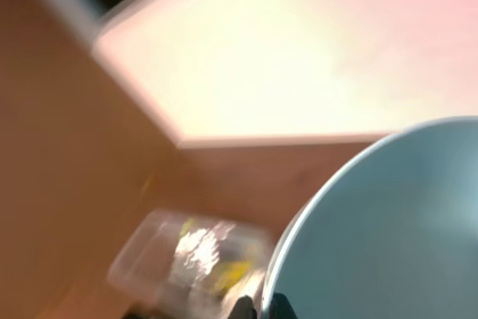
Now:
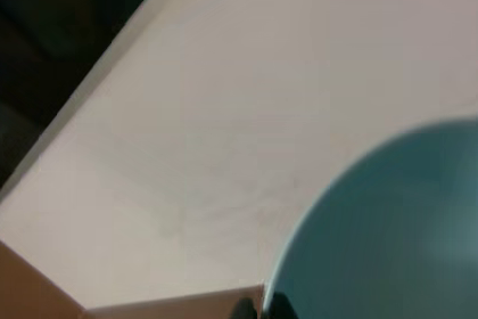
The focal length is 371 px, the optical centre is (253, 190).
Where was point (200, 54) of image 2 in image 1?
out of view
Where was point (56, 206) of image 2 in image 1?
[201, 28]
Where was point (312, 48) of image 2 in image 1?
out of view
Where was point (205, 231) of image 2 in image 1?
[395, 71]
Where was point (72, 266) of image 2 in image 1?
[187, 96]
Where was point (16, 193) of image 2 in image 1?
[153, 8]
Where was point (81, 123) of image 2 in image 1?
out of view
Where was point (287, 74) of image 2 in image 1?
out of view
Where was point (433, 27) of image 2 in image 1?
out of view
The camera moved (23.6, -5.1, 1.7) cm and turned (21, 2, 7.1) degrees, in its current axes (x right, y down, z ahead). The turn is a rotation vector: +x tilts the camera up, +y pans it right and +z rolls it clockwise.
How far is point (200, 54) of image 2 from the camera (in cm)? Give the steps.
In image 1: out of view, so can't triangulate
Estimated depth ≈ 34.3 cm
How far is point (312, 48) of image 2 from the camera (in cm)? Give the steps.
In image 1: out of view, so can't triangulate
Estimated depth ≈ 29.4 cm
